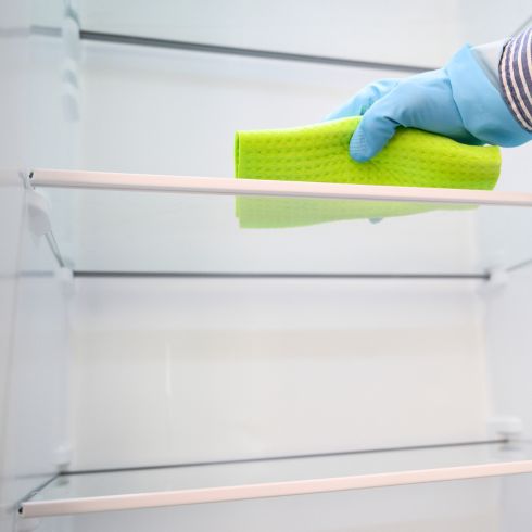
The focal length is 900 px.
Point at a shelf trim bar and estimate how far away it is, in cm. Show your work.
Pixel: (275, 276)
Endpoints: (73, 273), (486, 276)
Size in pixels = √((486 − 73)² + (276 − 273)²) = 413 px
True size ≈ 43.7 cm
Depth = focal length × true size ÷ size in pixels = 900 × 43.7 ÷ 413 = 95.2 cm
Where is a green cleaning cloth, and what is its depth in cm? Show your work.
Pixel: (339, 166)
Endpoints: (237, 177), (499, 164)
Size in pixels = √((499 − 237)² + (177 − 164)²) = 262 px
True size ≈ 20.8 cm
Depth = focal length × true size ÷ size in pixels = 900 × 20.8 ÷ 262 = 71.5 cm
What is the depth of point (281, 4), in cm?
98.7
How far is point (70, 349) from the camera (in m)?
0.848
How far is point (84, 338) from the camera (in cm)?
85.9
